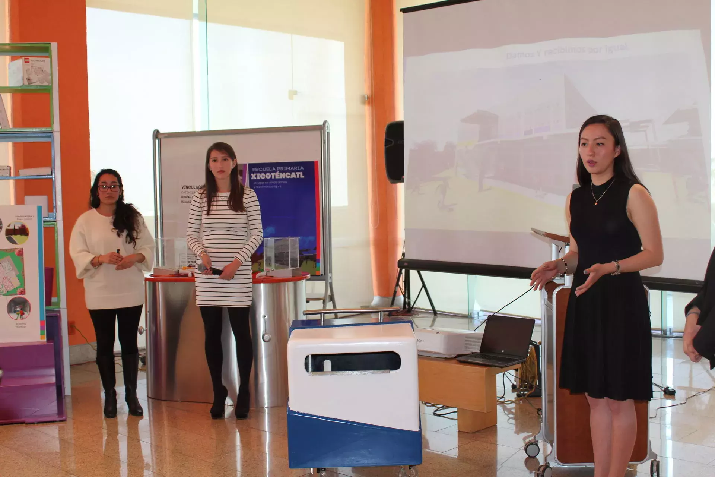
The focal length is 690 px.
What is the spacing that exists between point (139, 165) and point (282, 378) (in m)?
2.89

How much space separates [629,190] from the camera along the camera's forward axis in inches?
93.8

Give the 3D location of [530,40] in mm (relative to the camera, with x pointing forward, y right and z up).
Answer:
(4016, 1014, 1158)

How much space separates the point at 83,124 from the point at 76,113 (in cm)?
9

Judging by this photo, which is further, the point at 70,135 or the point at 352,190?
the point at 352,190

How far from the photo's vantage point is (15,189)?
5.12 metres

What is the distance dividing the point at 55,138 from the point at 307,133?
1.65 meters

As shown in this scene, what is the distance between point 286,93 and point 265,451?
4.82 metres

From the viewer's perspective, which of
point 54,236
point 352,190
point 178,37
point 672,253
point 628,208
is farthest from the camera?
point 352,190

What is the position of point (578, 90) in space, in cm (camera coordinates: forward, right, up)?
(383, 124, 83)

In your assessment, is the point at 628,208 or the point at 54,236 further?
the point at 54,236

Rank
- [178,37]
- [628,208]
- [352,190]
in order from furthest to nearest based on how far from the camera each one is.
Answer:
[352,190]
[178,37]
[628,208]

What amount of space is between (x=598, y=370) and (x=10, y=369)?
3.25 meters

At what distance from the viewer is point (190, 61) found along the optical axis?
21.8 feet

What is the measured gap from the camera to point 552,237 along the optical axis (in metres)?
2.78

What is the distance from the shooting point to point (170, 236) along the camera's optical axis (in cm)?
512

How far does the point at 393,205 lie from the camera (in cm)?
779

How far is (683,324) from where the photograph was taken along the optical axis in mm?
6012

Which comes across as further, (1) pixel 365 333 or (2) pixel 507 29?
(2) pixel 507 29

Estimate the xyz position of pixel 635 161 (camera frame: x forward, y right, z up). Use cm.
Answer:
(365, 148, 41)

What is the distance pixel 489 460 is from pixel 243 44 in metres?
5.37

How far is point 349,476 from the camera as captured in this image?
9.61 feet

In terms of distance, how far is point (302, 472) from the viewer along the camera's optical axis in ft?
9.87
